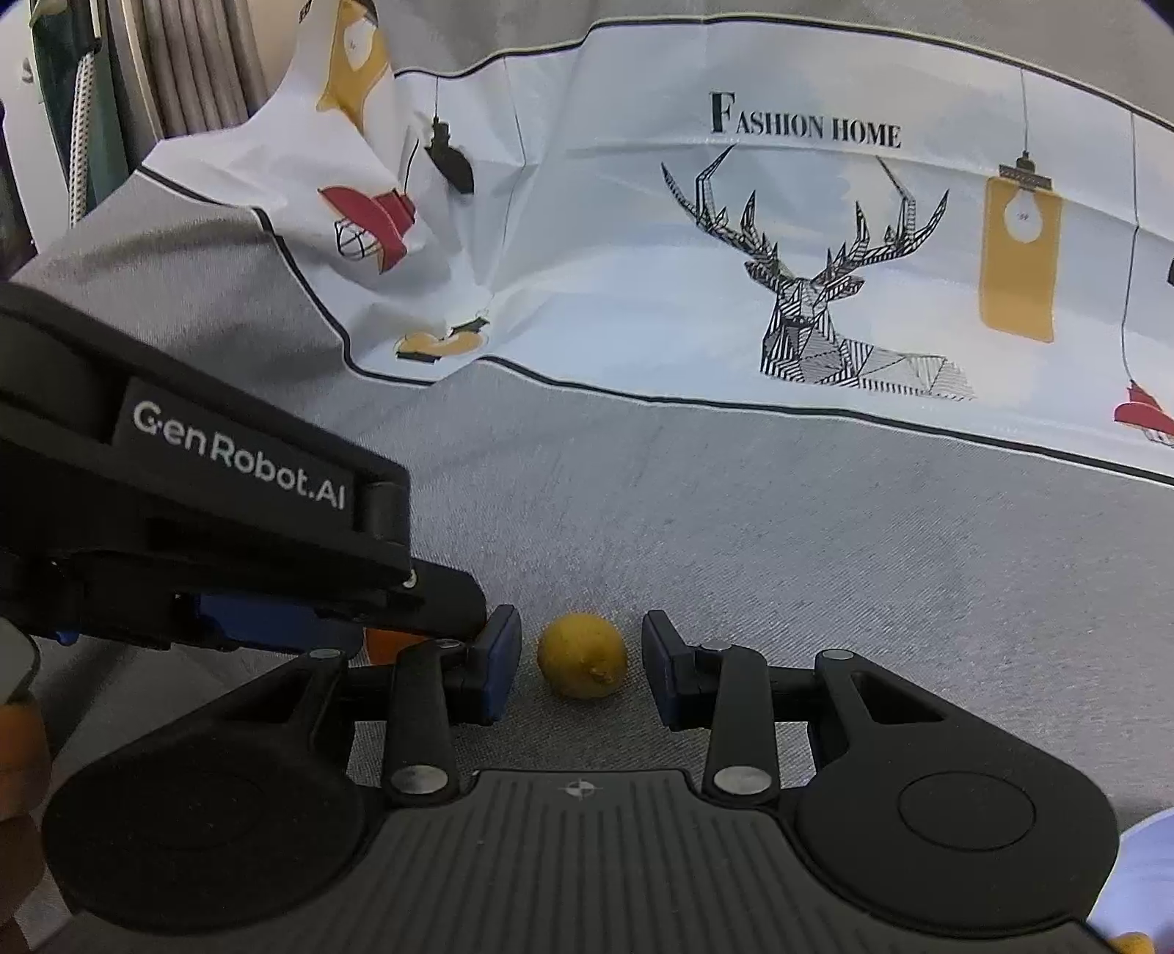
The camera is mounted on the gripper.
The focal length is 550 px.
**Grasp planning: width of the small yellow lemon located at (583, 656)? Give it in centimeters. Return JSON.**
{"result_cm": 2.8}

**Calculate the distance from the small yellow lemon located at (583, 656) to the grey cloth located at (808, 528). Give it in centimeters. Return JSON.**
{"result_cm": 10.4}

